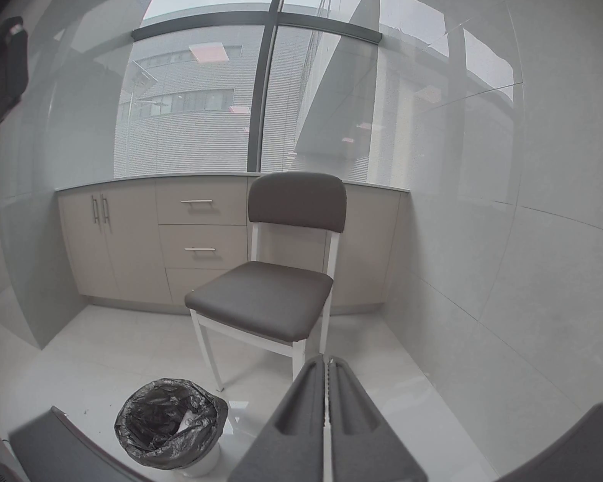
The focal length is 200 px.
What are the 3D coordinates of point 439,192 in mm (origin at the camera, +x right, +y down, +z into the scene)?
(569, -213, 699)

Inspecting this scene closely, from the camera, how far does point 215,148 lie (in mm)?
1201

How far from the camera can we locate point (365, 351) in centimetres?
87.5

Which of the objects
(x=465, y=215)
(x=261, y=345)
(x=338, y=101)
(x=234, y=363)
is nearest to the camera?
(x=261, y=345)

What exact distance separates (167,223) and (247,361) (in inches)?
29.18

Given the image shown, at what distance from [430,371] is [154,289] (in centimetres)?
144.8

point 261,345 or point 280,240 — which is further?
point 280,240

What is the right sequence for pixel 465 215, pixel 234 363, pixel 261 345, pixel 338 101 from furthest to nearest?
pixel 338 101
pixel 234 363
pixel 465 215
pixel 261 345

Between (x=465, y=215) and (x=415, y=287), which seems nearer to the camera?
(x=465, y=215)

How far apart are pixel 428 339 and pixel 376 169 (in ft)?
3.546

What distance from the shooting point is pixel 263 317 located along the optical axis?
0.442 metres

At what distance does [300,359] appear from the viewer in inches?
17.22

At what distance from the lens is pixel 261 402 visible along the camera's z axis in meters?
0.603

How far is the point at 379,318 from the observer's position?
1.130 meters

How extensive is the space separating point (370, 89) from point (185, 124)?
126.4 cm

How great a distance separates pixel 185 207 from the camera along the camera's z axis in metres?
0.854

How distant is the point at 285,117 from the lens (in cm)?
118.7

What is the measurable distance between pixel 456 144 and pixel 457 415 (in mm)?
1075

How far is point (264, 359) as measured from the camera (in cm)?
81.8

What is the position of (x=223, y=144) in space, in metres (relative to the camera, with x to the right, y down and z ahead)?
(-0.511, -0.629, 1.199)

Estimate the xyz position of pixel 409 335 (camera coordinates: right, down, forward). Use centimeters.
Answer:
(54.3, 47.6, 84.7)

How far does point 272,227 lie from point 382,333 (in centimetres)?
84.0

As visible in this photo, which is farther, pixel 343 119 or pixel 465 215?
pixel 343 119
